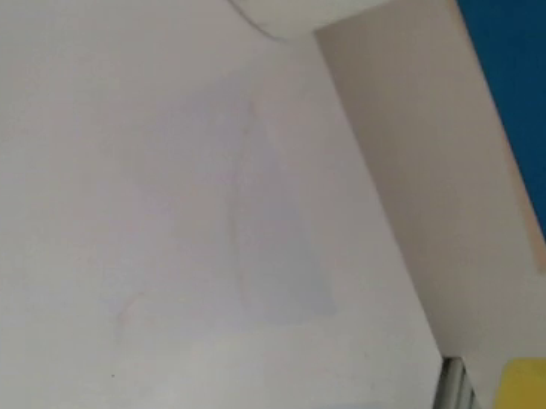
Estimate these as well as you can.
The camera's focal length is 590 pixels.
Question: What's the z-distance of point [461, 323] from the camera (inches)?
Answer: 27.9 inches

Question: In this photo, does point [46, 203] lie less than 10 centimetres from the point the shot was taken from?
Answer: No

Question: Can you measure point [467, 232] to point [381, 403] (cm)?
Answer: 26.4 centimetres

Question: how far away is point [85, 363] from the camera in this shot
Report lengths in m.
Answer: 0.226 metres

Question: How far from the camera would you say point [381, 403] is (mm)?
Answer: 479 millimetres

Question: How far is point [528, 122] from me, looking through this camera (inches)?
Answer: 24.3 inches

